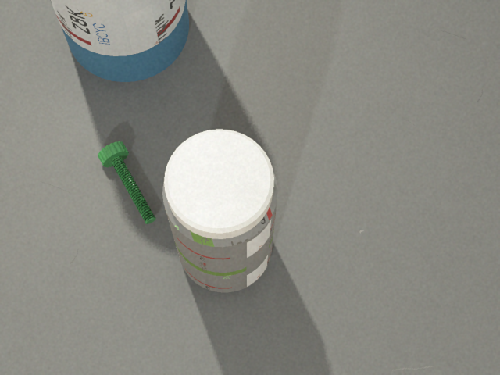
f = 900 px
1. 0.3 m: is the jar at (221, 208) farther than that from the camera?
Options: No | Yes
Yes
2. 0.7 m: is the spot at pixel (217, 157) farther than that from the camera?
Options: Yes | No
No
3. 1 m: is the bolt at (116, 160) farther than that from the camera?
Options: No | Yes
No
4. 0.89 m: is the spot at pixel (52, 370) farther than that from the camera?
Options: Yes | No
No
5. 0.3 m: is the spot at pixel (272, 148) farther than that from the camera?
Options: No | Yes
Yes
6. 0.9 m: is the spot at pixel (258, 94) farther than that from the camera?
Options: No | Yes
No
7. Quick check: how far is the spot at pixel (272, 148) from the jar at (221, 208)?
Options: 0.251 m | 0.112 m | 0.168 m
0.168 m
